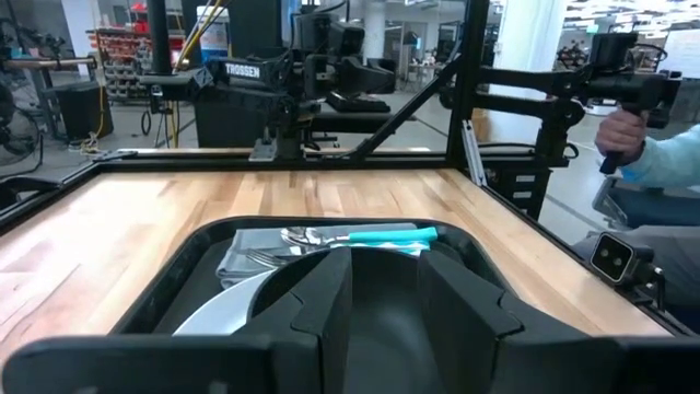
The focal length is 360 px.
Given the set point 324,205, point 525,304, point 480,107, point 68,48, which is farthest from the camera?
point 68,48

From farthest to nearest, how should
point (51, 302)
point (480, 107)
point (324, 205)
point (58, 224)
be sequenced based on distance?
point (480, 107) → point (324, 205) → point (58, 224) → point (51, 302)

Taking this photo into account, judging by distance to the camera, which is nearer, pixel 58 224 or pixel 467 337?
pixel 467 337

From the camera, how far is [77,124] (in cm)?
322.3

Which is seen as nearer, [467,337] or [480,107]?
[467,337]

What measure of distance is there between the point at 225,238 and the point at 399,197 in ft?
0.97

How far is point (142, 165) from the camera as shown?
60.7 centimetres

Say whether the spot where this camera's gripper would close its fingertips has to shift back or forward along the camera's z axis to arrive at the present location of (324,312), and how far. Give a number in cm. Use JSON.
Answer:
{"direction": "back", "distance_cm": 4.4}

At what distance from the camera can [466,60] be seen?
2.382 ft

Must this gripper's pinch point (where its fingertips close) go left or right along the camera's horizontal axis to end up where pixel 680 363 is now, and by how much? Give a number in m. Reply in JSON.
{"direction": "right", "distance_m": 0.023}

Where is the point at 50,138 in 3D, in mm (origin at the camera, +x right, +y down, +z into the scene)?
(-2701, -554, 3128)

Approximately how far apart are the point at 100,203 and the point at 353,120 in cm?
62.7

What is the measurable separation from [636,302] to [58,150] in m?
3.70

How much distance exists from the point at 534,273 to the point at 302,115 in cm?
48.5

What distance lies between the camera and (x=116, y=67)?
141.98 inches

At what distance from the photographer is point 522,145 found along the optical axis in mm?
843

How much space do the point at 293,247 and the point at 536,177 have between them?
63.6 cm

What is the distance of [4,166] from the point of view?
8.284 feet

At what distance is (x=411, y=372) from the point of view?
0.25 m

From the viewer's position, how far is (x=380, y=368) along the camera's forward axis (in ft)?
0.84

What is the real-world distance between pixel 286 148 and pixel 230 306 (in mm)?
458

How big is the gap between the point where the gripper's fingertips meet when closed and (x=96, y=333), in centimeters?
28.4

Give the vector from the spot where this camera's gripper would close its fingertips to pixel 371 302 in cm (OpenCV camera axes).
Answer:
(0.5, 6.6, 18.7)

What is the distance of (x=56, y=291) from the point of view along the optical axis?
1.041 feet

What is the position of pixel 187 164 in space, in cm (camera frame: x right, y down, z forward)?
(-29.8, -6.4, 63.4)

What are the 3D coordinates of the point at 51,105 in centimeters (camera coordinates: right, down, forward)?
(-273.5, -86.1, 317.9)

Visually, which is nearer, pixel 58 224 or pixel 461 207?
pixel 58 224
